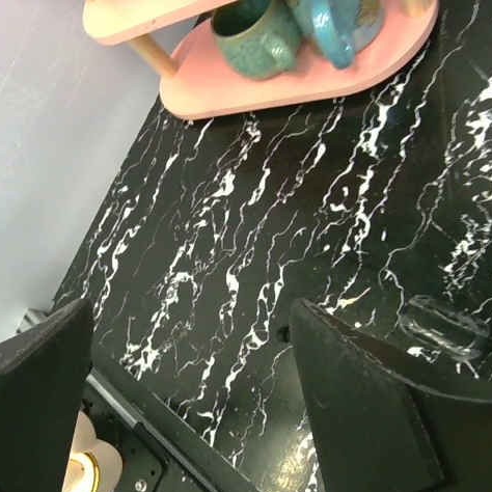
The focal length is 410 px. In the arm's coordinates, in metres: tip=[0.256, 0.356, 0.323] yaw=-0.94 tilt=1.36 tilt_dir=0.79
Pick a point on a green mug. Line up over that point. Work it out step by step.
Green mug: pixel (256, 35)
Spot straight below the gripper: (390, 386)
Offset right in the picture ≈ -0.040 m
Offset up in the picture ≈ 0.375 m
Picture right, in the arm's axes = (cos(yaw), sin(yaw)) = (cos(-0.94), sin(-0.94)) = (0.590, -0.808)
Picture up, in the arm's axes = (-sin(yaw), cos(yaw)) = (0.808, 0.590)
Move = offset right · picture right + offset up · picture up = -0.040 · (0.590, -0.808) + 0.375 · (0.808, 0.590) = (0.279, 0.254) m
Target = tip + move = (0.256, 0.356) + (0.279, 0.254) = (0.535, 0.610) m
Distance to move = √(0.279² + 0.254²) = 0.377 m
Lined up to begin with (within 0.02 m)? 0.377 ≥ 0.02, so no
